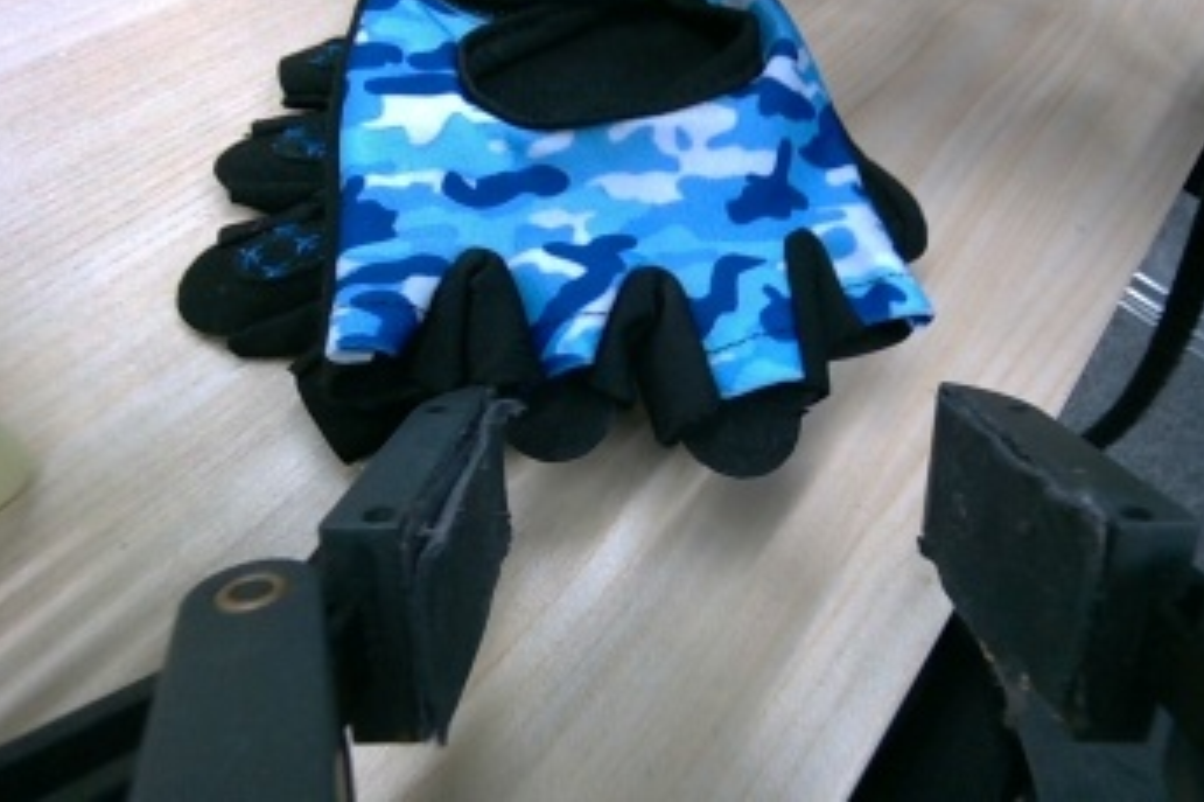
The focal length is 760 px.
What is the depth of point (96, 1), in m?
0.15
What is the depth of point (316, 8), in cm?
16.3
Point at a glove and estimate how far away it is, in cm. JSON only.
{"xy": [617, 232], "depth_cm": 11.6}
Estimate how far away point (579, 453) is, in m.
0.11
